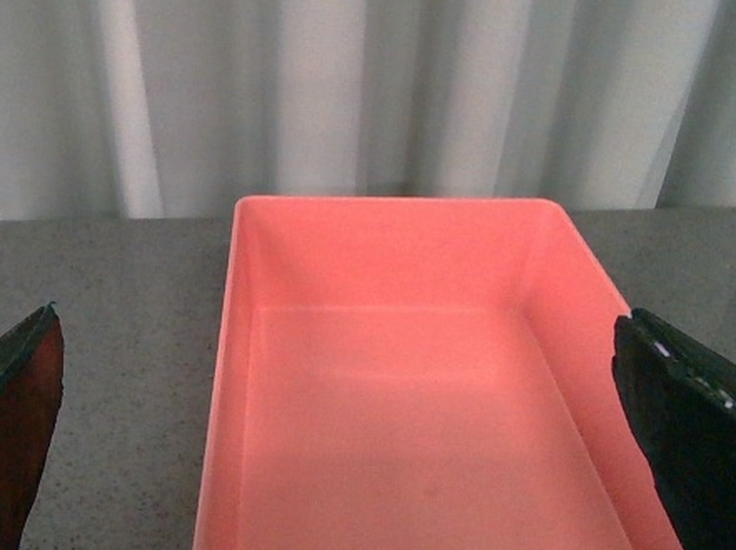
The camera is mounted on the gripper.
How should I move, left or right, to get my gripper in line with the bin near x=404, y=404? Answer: right
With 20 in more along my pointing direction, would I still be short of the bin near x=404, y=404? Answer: no
